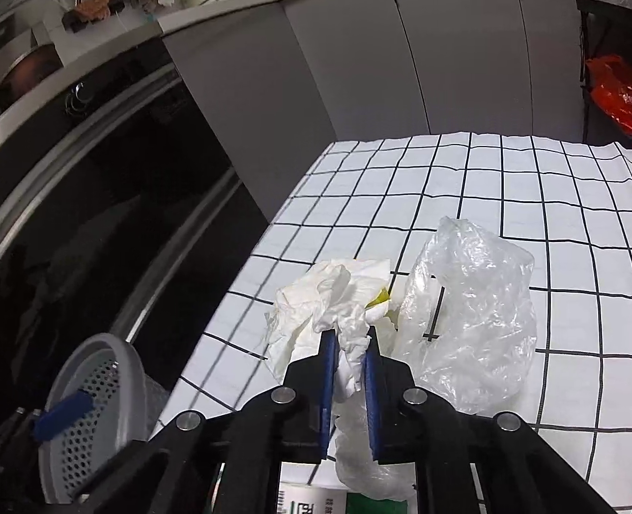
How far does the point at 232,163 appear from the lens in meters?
0.673

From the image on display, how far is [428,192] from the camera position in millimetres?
269

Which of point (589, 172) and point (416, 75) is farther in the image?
point (416, 75)

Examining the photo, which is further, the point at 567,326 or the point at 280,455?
the point at 567,326

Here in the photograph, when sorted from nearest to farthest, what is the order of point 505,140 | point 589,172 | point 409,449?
1. point 409,449
2. point 589,172
3. point 505,140

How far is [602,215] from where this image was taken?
167 mm

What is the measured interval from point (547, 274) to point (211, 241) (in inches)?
24.27

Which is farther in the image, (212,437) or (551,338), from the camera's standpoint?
(551,338)

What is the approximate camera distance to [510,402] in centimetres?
12.7

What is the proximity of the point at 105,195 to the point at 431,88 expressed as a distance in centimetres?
90.5

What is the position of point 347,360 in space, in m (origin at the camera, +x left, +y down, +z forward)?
(-0.011, 0.039, 0.110)

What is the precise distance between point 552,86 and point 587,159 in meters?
0.664

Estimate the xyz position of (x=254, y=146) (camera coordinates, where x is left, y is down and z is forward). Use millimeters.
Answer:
(162, -281, 729)

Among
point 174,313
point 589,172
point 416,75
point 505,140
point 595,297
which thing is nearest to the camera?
point 595,297

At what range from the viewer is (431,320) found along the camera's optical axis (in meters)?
0.153

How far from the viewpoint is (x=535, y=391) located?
4.84 inches

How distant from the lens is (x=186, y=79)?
0.524 metres

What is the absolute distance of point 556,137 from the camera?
2.229 feet

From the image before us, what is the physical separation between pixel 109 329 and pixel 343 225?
448mm

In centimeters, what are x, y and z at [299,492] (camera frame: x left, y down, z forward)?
(1.2, 11.9, 11.9)

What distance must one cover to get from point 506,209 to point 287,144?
2.392ft

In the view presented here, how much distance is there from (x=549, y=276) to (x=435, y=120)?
0.871 m

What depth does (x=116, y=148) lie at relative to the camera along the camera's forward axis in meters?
0.425
